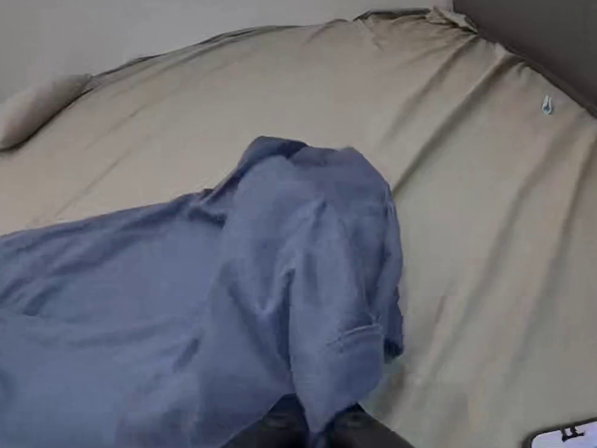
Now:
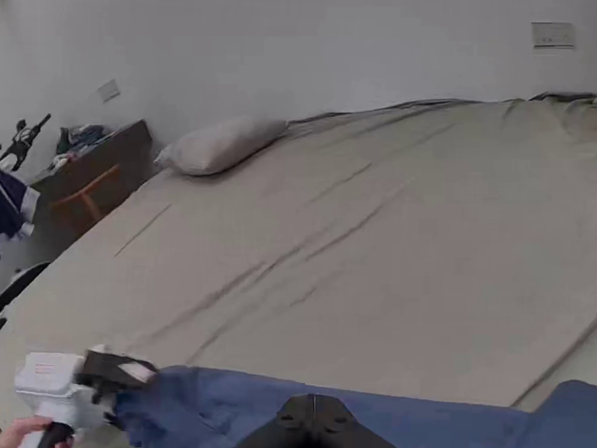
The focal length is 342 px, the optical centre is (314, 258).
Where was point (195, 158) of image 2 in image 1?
out of view
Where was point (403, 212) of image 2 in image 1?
[146, 154]
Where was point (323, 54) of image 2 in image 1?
out of view
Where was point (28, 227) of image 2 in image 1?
out of view
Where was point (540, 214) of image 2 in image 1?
[296, 131]
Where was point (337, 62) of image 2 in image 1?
[143, 3]
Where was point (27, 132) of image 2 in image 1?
out of view
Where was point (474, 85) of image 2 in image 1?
[290, 10]
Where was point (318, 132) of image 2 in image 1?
[120, 80]
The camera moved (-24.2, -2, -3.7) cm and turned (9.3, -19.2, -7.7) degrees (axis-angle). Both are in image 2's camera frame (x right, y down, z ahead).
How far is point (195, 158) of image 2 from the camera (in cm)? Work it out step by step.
Match in image 1: out of view, so can't triangulate
Estimated depth ≈ 109.8 cm
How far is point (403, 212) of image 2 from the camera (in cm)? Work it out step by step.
Match in image 1: (146, 154)
Lens distortion: too large to triangulate
Estimated depth ≈ 63.4 cm
